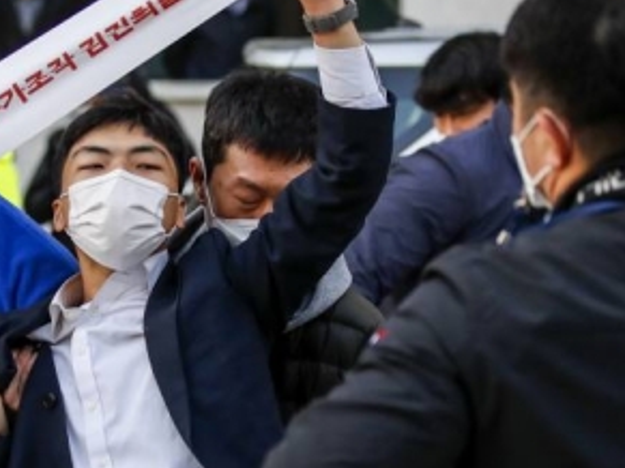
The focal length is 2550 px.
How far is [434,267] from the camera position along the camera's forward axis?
3.12 metres

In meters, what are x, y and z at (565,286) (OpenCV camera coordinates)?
(0.30, 0.06, 3.05)

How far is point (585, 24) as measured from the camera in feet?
10.3

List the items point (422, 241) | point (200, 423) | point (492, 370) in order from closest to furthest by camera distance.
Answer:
1. point (492, 370)
2. point (200, 423)
3. point (422, 241)

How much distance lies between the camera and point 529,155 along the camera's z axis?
3.22 m

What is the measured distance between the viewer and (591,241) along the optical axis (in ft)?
10.1

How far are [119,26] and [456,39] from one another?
108 inches

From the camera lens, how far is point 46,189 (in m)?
8.56

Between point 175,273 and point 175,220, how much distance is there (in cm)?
10

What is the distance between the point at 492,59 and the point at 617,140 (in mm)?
3726

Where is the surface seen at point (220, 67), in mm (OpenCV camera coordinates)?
(-492, -887, 13573)

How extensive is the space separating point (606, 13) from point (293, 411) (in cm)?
139

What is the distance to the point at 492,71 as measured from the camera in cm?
688

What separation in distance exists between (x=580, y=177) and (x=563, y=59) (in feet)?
0.49

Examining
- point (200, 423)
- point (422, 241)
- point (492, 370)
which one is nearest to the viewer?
point (492, 370)

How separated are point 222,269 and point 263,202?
40 centimetres

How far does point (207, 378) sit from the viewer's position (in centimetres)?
413

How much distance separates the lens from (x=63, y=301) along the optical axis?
433 centimetres

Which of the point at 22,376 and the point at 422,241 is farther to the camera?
the point at 422,241

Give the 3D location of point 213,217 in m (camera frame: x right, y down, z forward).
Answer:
(-0.18, -0.03, 4.53)

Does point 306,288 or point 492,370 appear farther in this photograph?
point 306,288

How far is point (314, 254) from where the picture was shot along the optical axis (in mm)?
4165

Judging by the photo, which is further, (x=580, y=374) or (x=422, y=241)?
(x=422, y=241)
